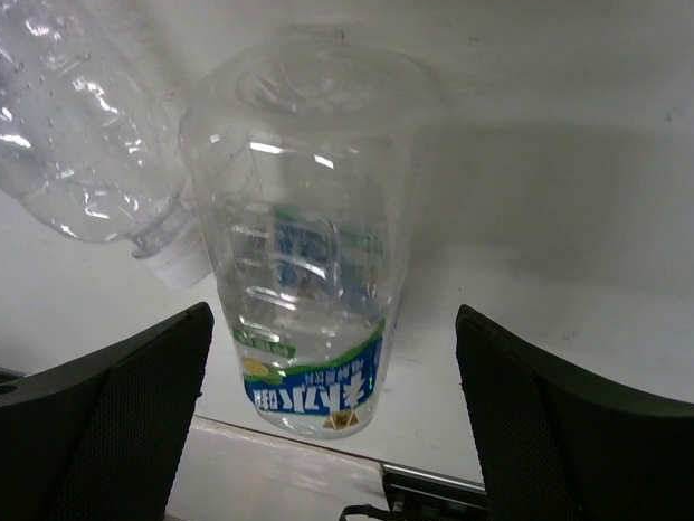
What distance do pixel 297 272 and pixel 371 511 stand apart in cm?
30.8

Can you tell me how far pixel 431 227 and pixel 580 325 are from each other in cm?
8.0

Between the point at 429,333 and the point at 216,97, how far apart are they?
14.7 cm

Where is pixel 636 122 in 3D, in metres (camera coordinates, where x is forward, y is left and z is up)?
(0.129, -0.087, 0.041)

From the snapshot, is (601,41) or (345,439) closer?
(601,41)

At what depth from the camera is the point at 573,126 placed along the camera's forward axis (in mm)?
136

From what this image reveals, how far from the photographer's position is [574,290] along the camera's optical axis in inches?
6.97

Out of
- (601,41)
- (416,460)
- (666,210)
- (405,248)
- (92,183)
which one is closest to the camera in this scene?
(601,41)

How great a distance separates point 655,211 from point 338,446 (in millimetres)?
294

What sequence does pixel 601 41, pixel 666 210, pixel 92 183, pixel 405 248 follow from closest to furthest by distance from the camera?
1. pixel 601 41
2. pixel 666 210
3. pixel 405 248
4. pixel 92 183

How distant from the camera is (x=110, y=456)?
8.8 cm

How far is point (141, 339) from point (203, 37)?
107 mm

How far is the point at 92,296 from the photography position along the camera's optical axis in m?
0.313

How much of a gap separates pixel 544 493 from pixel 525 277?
0.377ft

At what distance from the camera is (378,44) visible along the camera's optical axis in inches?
5.41

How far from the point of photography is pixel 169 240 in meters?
0.182

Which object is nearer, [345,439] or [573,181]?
[573,181]

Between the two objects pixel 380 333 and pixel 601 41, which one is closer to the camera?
pixel 601 41

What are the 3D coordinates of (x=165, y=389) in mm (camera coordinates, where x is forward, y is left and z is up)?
(114, 47, -34)

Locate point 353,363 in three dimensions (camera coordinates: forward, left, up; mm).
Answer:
(154, -2, -36)

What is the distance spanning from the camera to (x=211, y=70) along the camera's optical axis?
0.161 metres

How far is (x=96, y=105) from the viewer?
7.45 inches

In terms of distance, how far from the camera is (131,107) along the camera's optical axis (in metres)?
0.184
